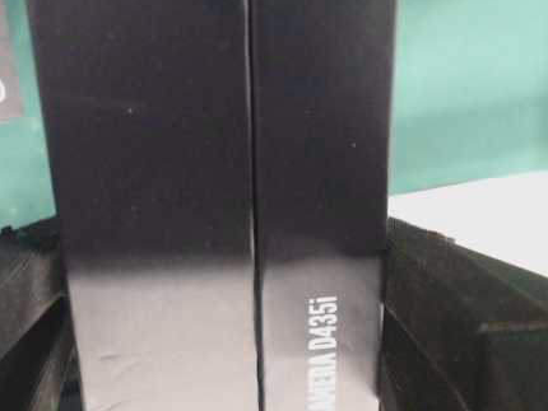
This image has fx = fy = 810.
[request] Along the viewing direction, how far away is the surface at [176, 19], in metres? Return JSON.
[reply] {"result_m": 0.108}
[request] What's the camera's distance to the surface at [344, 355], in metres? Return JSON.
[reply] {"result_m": 0.136}
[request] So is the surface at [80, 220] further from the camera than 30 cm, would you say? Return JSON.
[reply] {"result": false}
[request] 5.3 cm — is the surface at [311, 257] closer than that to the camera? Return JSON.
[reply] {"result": false}
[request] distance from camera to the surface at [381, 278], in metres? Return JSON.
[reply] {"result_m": 0.132}
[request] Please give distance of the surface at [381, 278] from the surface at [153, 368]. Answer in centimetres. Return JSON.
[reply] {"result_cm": 4.0}
